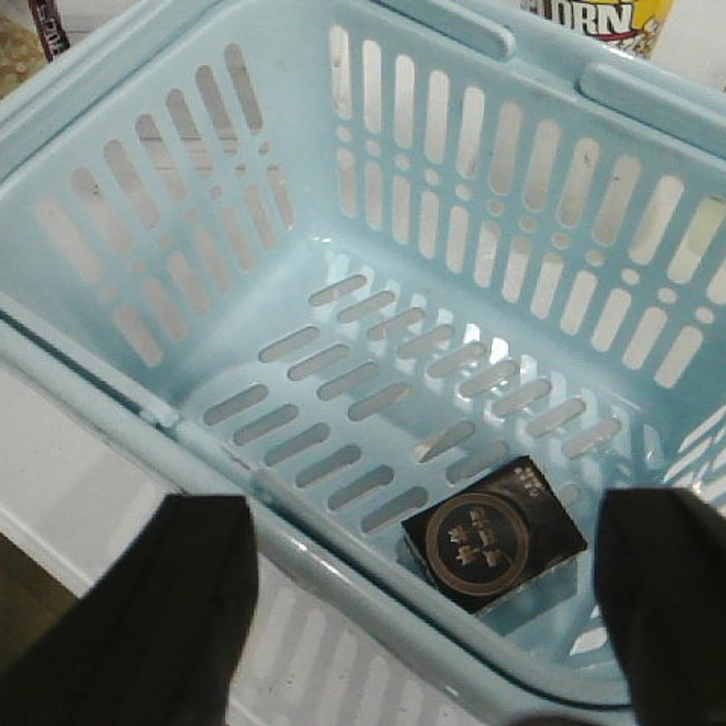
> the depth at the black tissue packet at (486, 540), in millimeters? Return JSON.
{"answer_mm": 354}
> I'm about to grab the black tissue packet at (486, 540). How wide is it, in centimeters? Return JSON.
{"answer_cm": 5.1}
